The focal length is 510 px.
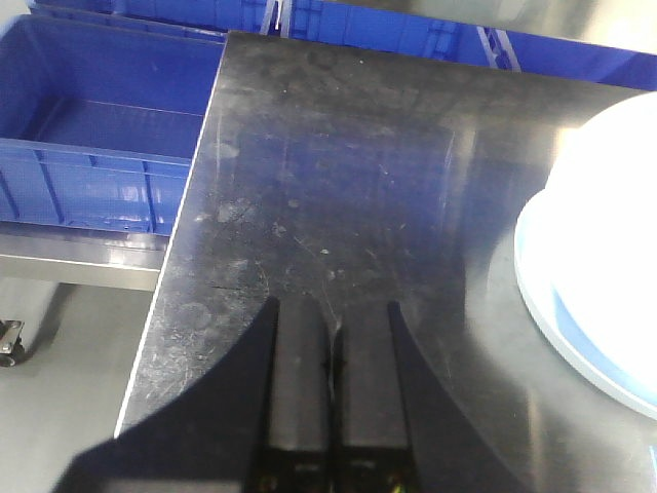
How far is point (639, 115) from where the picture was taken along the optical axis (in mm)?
292

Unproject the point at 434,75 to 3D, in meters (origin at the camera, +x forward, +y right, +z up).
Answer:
(0.477, 0.111, 0.136)

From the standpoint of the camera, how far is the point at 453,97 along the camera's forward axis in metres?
0.458

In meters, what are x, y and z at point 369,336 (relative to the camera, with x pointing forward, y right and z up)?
(0.099, 0.010, -0.022)

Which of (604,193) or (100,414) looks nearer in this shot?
(604,193)

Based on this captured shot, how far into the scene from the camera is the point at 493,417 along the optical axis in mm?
260

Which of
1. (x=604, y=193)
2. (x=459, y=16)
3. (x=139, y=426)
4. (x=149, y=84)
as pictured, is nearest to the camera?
(x=139, y=426)

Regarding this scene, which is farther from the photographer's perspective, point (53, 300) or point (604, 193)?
point (53, 300)

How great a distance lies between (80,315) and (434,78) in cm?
94.9

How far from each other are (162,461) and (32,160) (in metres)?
0.726

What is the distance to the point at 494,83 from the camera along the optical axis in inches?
18.94

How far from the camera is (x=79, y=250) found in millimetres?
758

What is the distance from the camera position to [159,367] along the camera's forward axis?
254 mm

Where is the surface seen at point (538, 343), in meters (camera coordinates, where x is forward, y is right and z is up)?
(0.295, 0.127, -0.069)

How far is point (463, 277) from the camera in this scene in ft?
1.045

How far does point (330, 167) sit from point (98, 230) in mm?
542

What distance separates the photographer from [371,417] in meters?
0.079

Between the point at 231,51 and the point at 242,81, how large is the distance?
4.5cm

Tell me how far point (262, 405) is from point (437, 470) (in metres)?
0.027

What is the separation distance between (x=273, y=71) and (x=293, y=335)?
1.245ft

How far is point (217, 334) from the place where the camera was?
269 millimetres

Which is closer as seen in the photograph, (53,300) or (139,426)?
(139,426)

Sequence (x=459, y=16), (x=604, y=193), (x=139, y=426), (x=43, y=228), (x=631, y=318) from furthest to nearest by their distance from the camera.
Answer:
(x=43, y=228), (x=459, y=16), (x=604, y=193), (x=631, y=318), (x=139, y=426)
